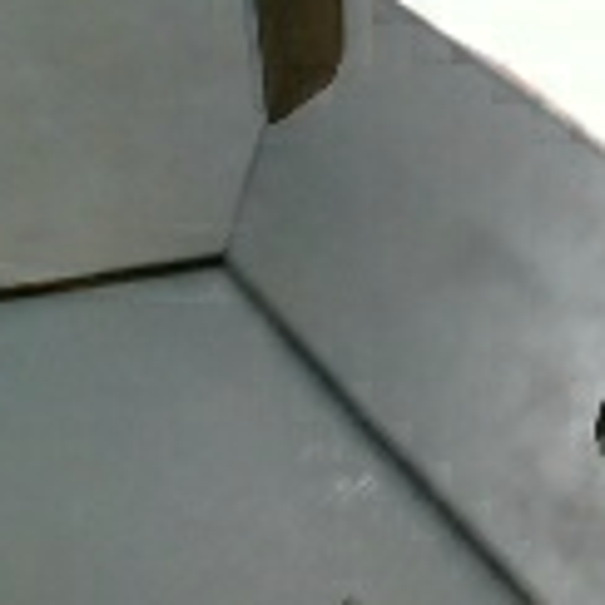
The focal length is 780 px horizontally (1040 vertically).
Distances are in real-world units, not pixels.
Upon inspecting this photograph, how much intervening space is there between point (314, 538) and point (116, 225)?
0.206 meters

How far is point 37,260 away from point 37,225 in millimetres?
15

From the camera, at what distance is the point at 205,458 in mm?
413

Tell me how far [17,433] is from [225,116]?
247 mm

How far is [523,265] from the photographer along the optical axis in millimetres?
469

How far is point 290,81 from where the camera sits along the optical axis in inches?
6.15

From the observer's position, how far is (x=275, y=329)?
20.61 inches

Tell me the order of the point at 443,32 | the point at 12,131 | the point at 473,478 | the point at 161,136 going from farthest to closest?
the point at 443,32 → the point at 161,136 → the point at 12,131 → the point at 473,478

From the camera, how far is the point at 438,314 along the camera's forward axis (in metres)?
0.475

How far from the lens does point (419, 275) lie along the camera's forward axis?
19.33 inches

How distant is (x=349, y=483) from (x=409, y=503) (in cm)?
3.5

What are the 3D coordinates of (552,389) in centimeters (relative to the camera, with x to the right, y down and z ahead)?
(14.3, 3.7, 43.1)

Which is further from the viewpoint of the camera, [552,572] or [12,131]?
[12,131]

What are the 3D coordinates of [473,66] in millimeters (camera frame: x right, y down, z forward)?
(121, -124, 546)

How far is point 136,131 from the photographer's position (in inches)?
20.47

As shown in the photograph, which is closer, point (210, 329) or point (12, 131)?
point (12, 131)

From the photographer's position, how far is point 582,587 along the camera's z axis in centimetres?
38.3

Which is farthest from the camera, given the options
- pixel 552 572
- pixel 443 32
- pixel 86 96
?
pixel 443 32

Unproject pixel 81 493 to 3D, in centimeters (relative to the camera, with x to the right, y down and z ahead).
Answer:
(-10.1, 6.7, 37.0)

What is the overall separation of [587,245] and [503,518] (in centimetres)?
14.0

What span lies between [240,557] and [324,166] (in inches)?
9.83

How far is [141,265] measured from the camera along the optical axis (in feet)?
1.681

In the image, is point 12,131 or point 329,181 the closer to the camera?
point 12,131
